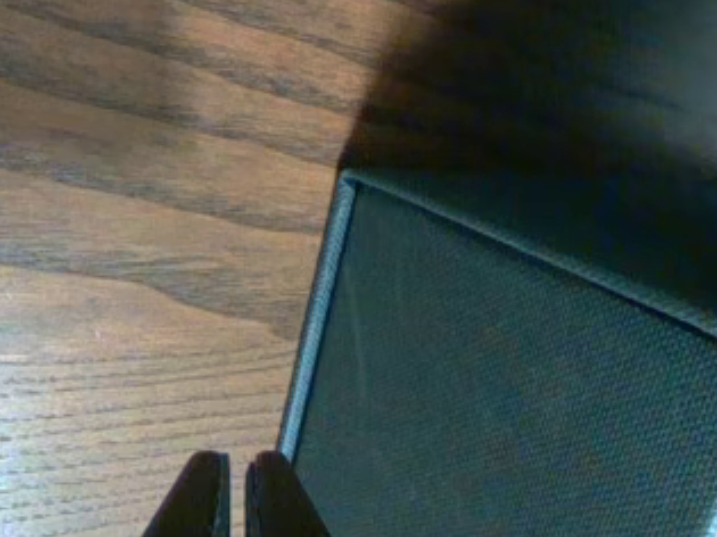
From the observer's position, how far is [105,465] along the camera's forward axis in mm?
140

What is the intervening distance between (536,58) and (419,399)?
0.081 metres

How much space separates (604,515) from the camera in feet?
0.372

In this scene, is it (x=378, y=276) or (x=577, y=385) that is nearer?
(x=577, y=385)

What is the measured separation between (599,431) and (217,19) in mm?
85

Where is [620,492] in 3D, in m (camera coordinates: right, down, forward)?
(0.035, 0.031, 0.111)

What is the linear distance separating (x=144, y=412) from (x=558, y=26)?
121mm

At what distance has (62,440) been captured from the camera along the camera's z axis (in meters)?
0.131

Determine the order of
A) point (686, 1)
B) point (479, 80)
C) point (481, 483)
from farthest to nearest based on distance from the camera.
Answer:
point (686, 1), point (479, 80), point (481, 483)

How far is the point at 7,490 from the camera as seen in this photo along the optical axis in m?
0.128

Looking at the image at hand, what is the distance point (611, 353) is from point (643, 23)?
111 millimetres

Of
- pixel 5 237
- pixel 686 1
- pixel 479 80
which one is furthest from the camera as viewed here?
pixel 686 1

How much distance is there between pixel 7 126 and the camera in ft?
0.338

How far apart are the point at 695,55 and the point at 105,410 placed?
173 mm

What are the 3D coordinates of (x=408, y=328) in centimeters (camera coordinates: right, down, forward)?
(0.8, 1.1, 13.9)

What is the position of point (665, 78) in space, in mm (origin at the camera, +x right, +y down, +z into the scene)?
(77, -49, 202)

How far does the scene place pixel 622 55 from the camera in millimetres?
187

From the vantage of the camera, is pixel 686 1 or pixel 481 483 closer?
pixel 481 483

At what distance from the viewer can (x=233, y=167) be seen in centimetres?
13.1

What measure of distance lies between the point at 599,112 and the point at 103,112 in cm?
12.7

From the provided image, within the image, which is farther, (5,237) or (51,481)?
(51,481)

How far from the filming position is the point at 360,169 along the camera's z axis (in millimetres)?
148

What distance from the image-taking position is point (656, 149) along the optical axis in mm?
213
